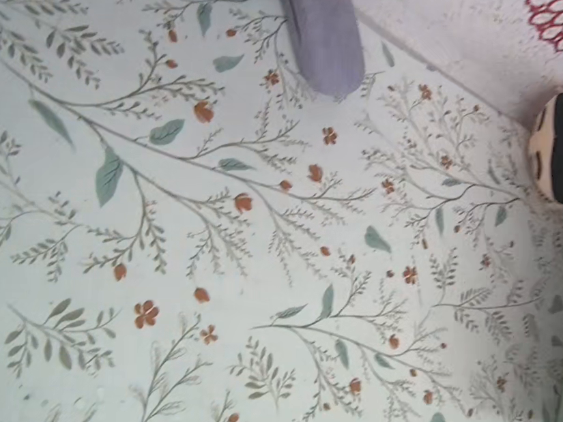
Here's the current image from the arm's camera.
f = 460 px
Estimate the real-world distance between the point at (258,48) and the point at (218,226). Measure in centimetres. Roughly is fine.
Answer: 16 cm
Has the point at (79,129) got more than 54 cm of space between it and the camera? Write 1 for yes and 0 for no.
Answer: 0
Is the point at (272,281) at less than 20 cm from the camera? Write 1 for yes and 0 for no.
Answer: 0
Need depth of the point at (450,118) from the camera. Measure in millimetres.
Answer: 480 mm
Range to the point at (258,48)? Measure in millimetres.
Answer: 402 mm
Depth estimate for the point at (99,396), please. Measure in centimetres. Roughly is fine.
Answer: 29 cm
